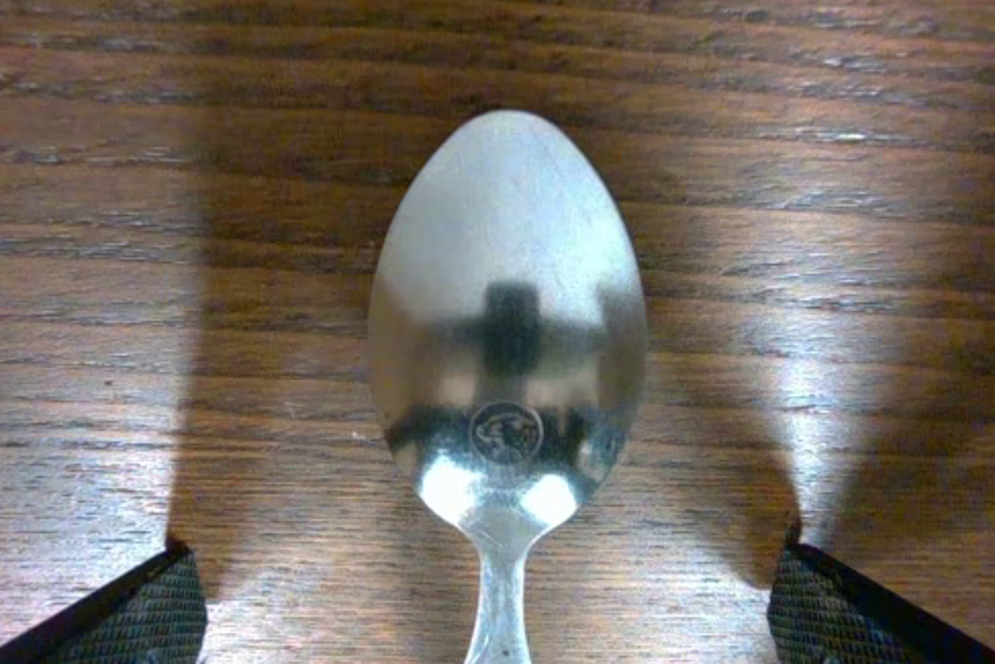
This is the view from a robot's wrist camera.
| fingertip-to-spoon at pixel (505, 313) distance | 0.05 m |
